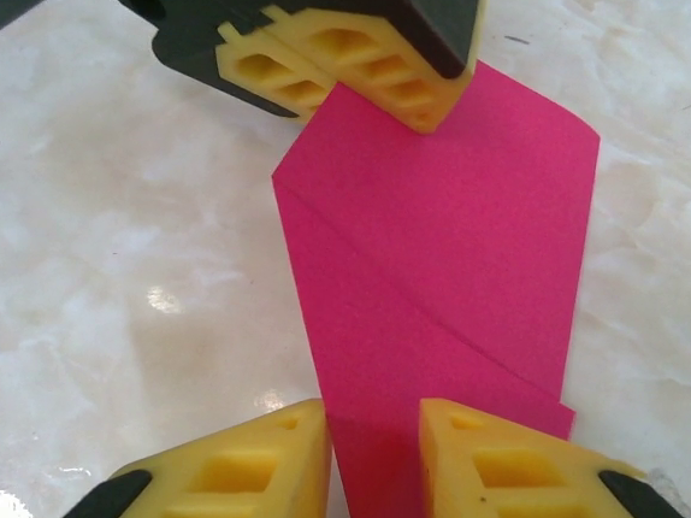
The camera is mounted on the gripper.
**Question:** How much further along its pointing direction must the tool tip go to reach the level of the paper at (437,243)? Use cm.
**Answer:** About 5.0 cm.

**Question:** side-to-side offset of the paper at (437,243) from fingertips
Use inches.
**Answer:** 0.7 in to the right.

